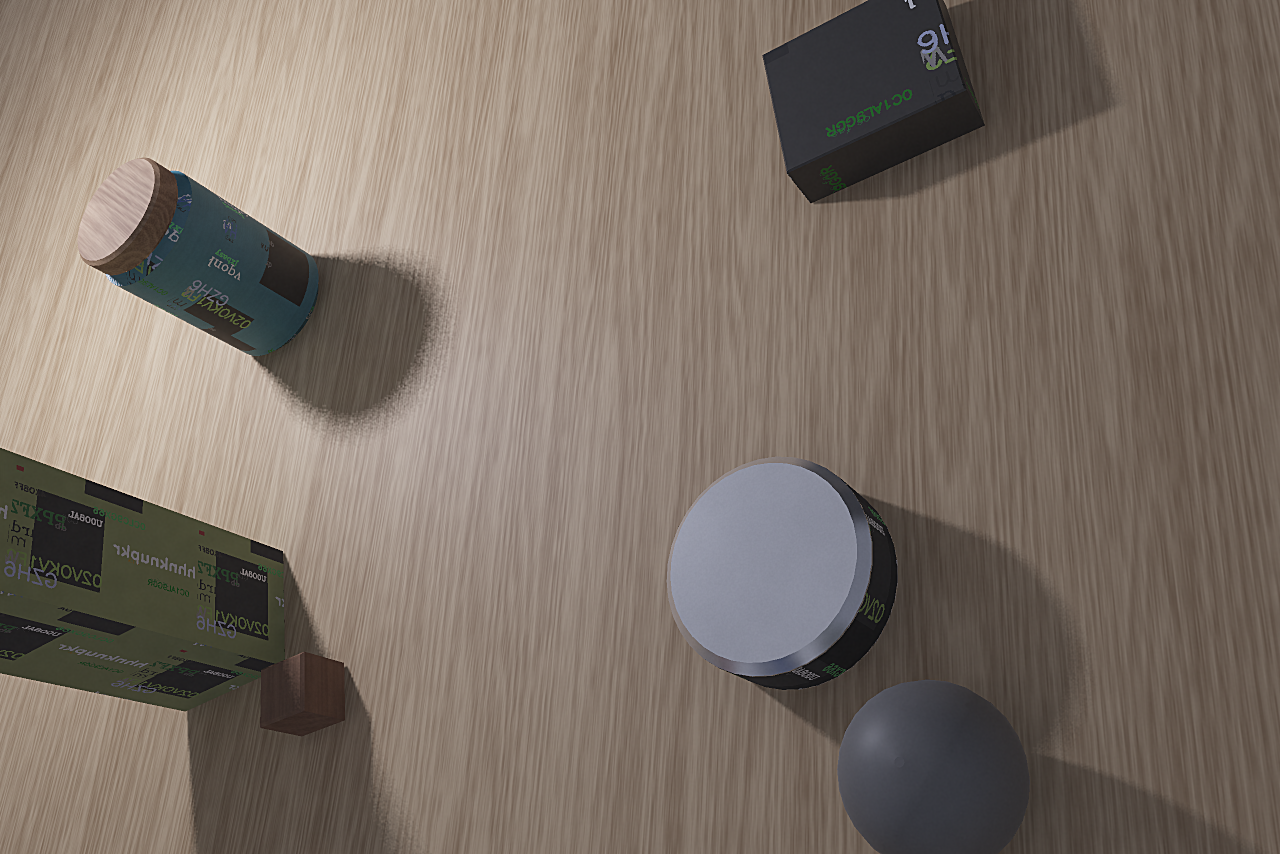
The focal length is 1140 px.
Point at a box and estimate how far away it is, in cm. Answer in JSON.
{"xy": [869, 93], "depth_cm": 49.1}
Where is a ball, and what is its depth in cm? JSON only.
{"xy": [933, 772], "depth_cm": 34.1}
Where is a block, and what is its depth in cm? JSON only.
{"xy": [302, 694], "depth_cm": 53.7}
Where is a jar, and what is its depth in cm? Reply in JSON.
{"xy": [198, 257], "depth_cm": 62.4}
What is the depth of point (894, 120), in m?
0.478
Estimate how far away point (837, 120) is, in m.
0.495
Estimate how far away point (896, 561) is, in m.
0.429
